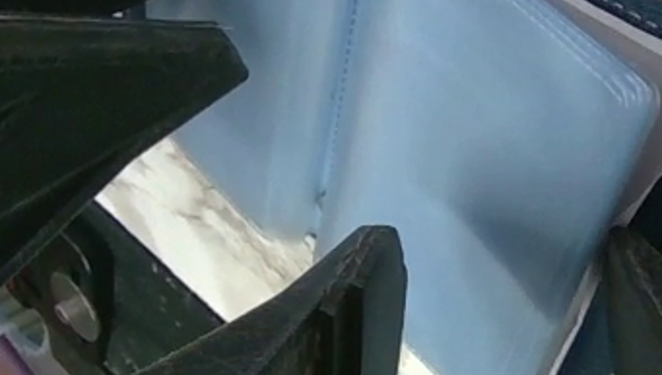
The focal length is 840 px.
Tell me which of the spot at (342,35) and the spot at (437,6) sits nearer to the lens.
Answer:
The spot at (437,6) is closer.
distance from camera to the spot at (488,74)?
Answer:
I'd estimate 5.6 inches.
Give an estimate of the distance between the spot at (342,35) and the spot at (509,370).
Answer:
My estimate is 2.9 inches.
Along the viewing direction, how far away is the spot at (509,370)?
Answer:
Around 6.5 inches.
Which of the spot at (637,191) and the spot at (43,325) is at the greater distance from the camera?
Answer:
the spot at (43,325)
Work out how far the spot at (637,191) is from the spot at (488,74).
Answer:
Roughly 1.3 inches.
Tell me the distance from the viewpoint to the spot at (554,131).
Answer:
That's 5.2 inches.
